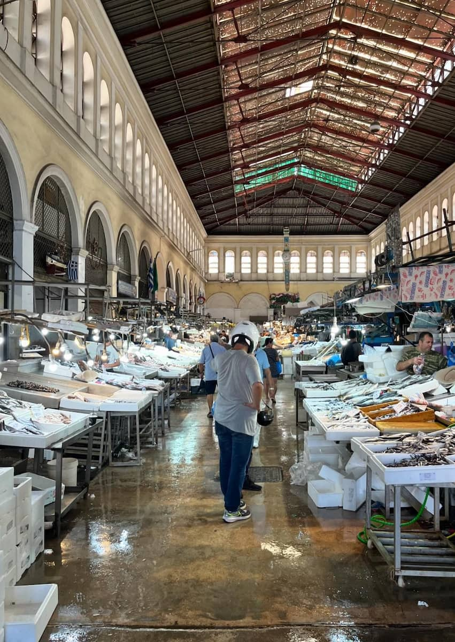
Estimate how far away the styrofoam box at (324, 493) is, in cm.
521.1
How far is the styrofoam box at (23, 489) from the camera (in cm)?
377.6
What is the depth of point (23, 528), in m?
3.76
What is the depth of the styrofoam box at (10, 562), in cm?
340.4
